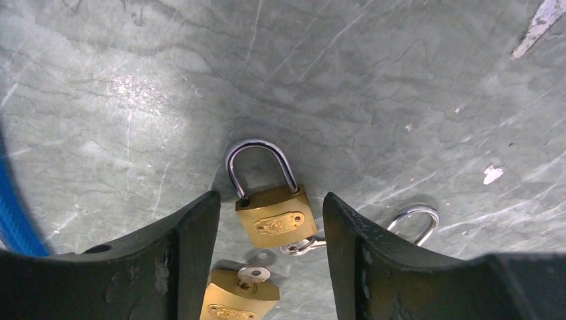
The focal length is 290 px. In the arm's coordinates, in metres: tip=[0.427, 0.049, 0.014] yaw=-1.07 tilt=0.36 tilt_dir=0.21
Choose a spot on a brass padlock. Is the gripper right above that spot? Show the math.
Brass padlock: pixel (240, 293)
Spot straight below the gripper: (270, 195)
Gap right in the picture ≈ -0.020 m
Gap up in the picture ≈ -0.069 m
Picture right, in the arm's axes = (cos(yaw), sin(yaw)) = (cos(-1.07), sin(-1.07)) = (0.480, -0.877)
Picture up, in the arm's axes = (-sin(yaw), cos(yaw)) = (0.877, 0.480)
Move = gap right × picture right + gap up × picture up = -0.020 × (0.480, -0.877) + (-0.069) × (0.877, 0.480) = (-0.070, -0.016) m
Target = tip + move = (0.427, 0.049) + (-0.070, -0.016) = (0.357, 0.033) m
Distance to move = √((-0.070)² + (-0.016)²) = 0.072 m
Lined up (within 0.02 m)? 0.072 ≥ 0.02, so no
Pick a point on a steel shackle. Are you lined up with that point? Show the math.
Steel shackle: pixel (252, 143)
Spot straight below the gripper: (270, 195)
Gap right in the picture ≈ -0.008 m
Gap up in the picture ≈ 0.031 m
Picture right, in the arm's axes = (cos(yaw), sin(yaw)) = (cos(-1.07), sin(-1.07)) = (0.480, -0.877)
Picture up, in the arm's axes = (-sin(yaw), cos(yaw)) = (0.877, 0.480)
Move = gap right × picture right + gap up × picture up = -0.008 × (0.480, -0.877) + 0.031 × (0.877, 0.480) = (0.023, 0.022) m
Target = tip + move = (0.427, 0.049) + (0.023, 0.022) = (0.450, 0.071) m
Distance to move = √(0.023² + 0.022²) = 0.032 m
Lined up (within 0.02 m)? 0.032 ≥ 0.02, so no
